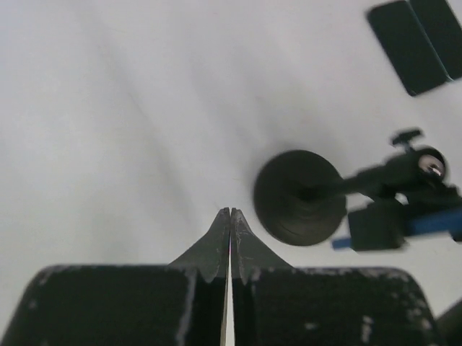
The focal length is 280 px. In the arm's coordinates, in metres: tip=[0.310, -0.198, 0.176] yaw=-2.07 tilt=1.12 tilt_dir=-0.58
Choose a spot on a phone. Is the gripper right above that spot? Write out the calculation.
Phone: at (393, 21)
Spot straight below the gripper: (205, 225)
Gap right in the image ≈ 0.272 m
Gap up in the image ≈ 0.299 m
Image right, in the arm's axes = (cos(yaw), sin(yaw)) = (cos(-2.07), sin(-2.07)) = (-0.479, -0.878)
Image up, in the arm's axes = (-sin(yaw), cos(yaw)) = (0.878, -0.479)
Move = gap right × image right + gap up × image up = 0.272 × (-0.479, -0.878) + 0.299 × (0.878, -0.479) = (0.132, -0.382) m
Goal = tip + move = (0.310, -0.198) + (0.132, -0.382) = (0.442, -0.580) m
Distance to move = √(0.132² + (-0.382)²) = 0.404 m
Lined up (within 0.02 m)? 0.404 ≥ 0.02, so no
